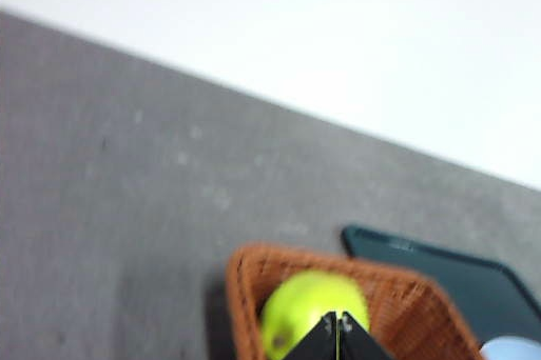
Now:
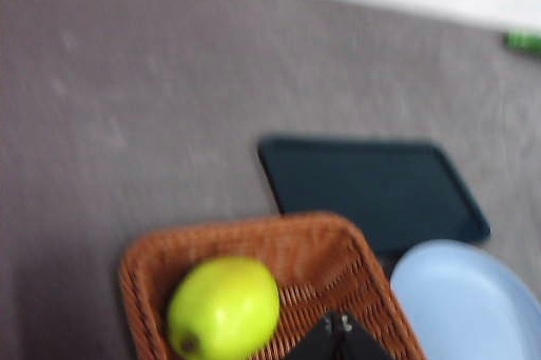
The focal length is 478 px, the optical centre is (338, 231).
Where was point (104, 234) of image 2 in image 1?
[202, 264]
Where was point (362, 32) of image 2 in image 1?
[432, 175]
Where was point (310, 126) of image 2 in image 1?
[388, 228]
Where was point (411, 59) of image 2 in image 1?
[477, 201]
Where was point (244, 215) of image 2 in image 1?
hidden
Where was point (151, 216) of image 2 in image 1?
hidden
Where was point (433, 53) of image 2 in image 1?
[497, 201]
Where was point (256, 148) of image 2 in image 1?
[340, 232]
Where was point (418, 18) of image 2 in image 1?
[480, 176]
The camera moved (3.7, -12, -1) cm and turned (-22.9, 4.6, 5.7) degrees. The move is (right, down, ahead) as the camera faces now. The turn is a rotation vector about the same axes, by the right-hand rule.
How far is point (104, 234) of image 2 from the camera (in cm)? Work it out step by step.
In image 1: (202, 264)
Lens distortion: small
Without the rotation = (202, 264) rotated by (22.9, -4.6, -5.7) degrees = (145, 82)
Disparity in y = 82 - 234 = -152 px
Pixels from centre = 82 - 231 = -149 px
Depth = (focal length * move down - pixels from centre * move ahead) / disparity = (478 * (-12) - (-149) * (-1)) / (-152) = (-5736 - 149) / (-152) = -5885 / (-152) = 38.7 cm
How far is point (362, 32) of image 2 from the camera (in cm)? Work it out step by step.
In image 1: (432, 175)
Lens distortion: small
Without the rotation = (432, 175) rotated by (22.9, -4.6, -5.7) degrees = (386, -47)
Disparity in y = -47 - 32 = -79 px
Pixels from centre = -47 - 231 = -278 px
Depth = (focal length * move down - pixels from centre * move ahead) / disparity = (478 * (-12) - (-278) * (-1)) / (-79) = (-5736 - 278) / (-79) = -6014 / (-79) = 76.1 cm
